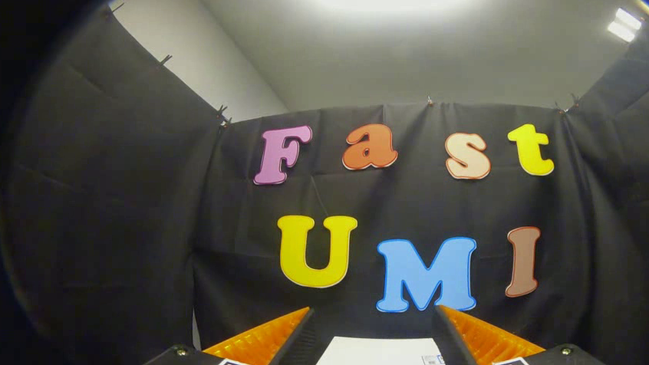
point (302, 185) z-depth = 994 mm.
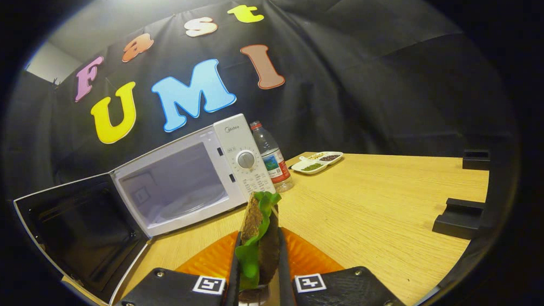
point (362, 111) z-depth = 703 mm.
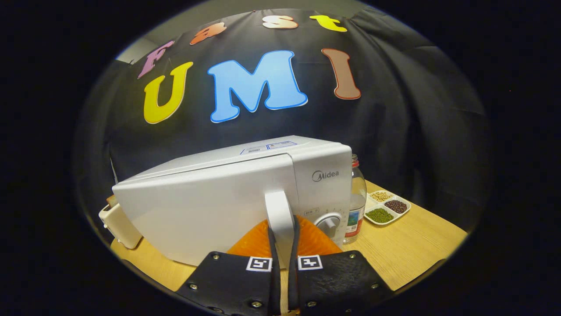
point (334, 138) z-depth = 515 mm.
